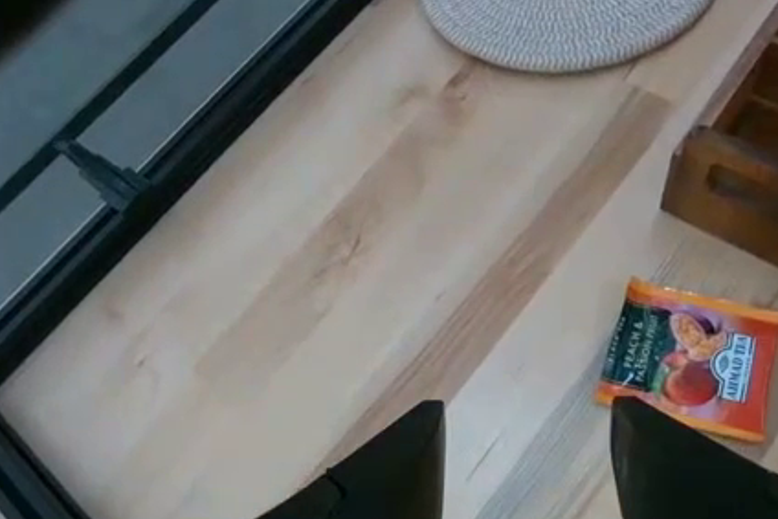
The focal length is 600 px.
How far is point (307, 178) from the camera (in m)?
0.359
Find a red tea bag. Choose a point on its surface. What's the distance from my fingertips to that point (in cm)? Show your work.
Where the fingertips would meet: at (531, 428), depth ≈ 11.0 cm
Red tea bag: at (694, 358), depth ≈ 27.7 cm
Forward = object depth − fingertip depth = 27.7 − 11.0 = 16.7 cm
Right of the fingertips ≈ 9.1 cm
Down from the fingertips ≈ -0.3 cm
Total distance = √(forward² + right² + down²) = √(16.7² + 9.1² + (-0.3)²) = 19.0 cm
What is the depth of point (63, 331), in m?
0.345
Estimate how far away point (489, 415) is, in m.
0.289
